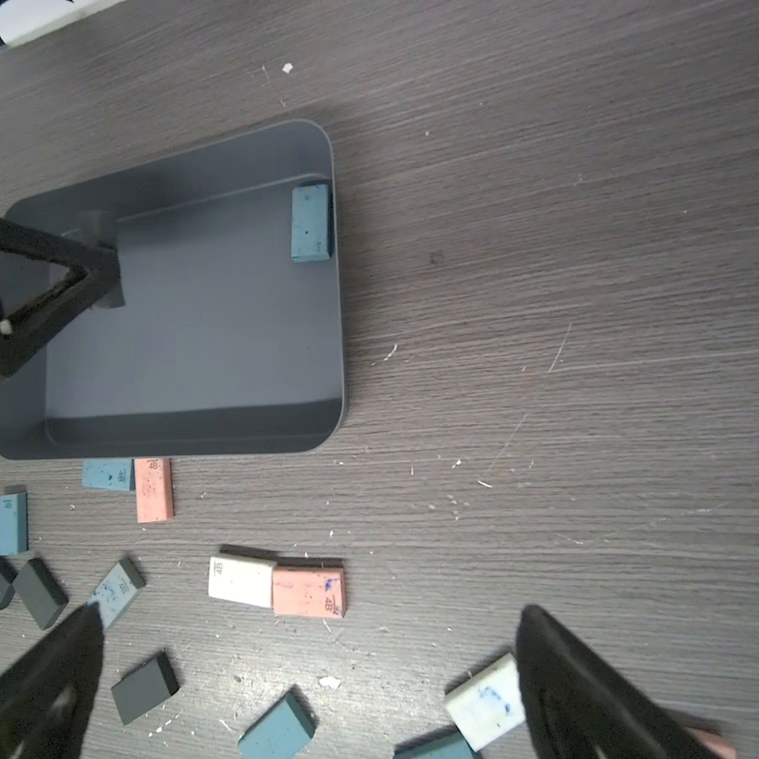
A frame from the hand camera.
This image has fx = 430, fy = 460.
(1) From the camera's viewpoint, would 'go right of the dark eraser near 141,691' be a good hint for finding the blue eraser near 310,198?
(a) no (b) yes
Solution: (b) yes
(2) Moving the center of a region of interest from the blue eraser near 310,198 over to the dark eraser near 141,691, is the horizontal move to the left or right?
(a) left (b) right
Solution: (a) left
(3) Taking the top-left corner as the origin, which would have the maximum y pixel coordinate, the dark eraser near 141,691 or the blue eraser near 310,198?
(a) the dark eraser (b) the blue eraser
Solution: (a) the dark eraser
(4) If the picture stays fixed, which way must the frame move to put the white eraser near 238,578 in the centre, left or right?
(a) right (b) left
Solution: (b) left
(5) Tearing strips off a print of this image starting at its bottom, which of the white eraser near 238,578 or the blue eraser near 310,198 is torn away first?
(a) the white eraser (b) the blue eraser
Solution: (a) the white eraser
